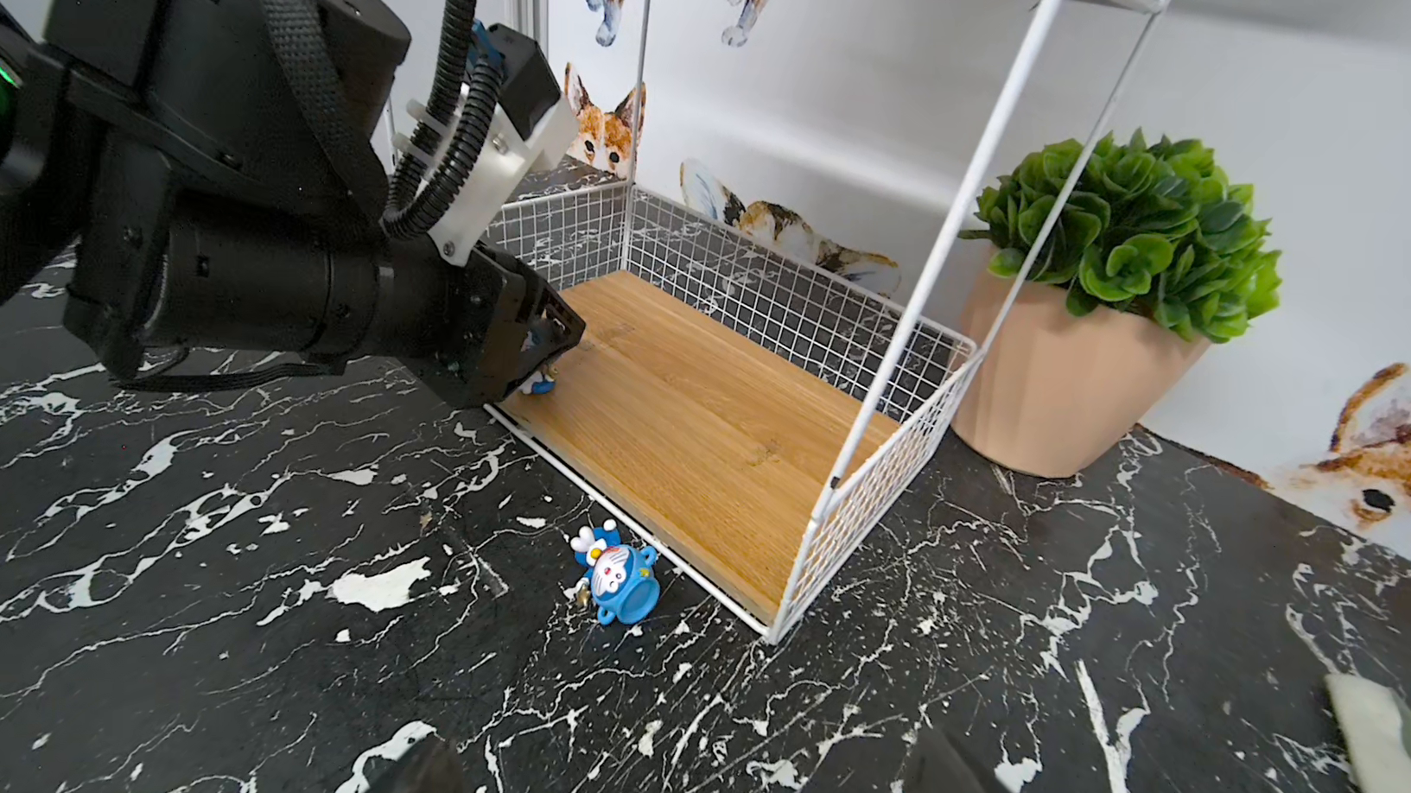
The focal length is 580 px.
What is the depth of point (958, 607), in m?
0.307
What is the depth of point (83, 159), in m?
0.156
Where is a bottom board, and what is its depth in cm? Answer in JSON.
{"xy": [703, 432], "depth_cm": 36.4}
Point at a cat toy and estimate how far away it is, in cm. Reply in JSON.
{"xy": [622, 586], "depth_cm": 25.8}
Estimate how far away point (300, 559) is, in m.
0.273
